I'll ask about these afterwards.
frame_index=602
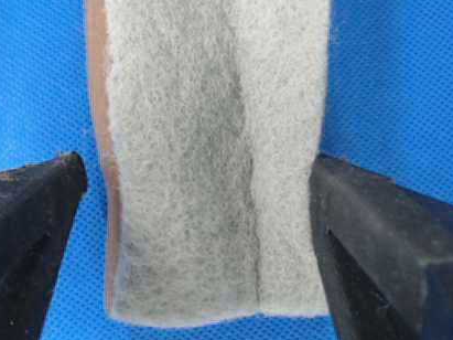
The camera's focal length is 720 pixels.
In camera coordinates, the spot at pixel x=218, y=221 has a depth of 6.4 in.
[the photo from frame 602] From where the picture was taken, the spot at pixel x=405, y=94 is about 7.3 in away.
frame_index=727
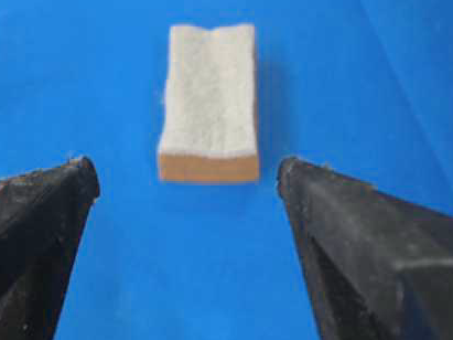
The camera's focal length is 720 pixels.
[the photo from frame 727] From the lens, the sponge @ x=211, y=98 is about 16.7 in away.
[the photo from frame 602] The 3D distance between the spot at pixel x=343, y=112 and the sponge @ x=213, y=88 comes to 1.7 in.
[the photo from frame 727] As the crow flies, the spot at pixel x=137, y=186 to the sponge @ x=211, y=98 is 2.7 in.
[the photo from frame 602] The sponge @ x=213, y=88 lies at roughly 6.2 in from the camera.
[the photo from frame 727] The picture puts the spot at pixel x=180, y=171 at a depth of 16.0 in.
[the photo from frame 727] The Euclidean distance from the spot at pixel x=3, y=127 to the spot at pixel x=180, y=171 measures 4.7 in.
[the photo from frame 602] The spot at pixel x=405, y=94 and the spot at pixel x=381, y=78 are 0.3 in apart.
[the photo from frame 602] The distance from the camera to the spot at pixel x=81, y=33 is 7.1 in.
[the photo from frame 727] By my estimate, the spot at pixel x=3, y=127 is 17.3 in from the camera.
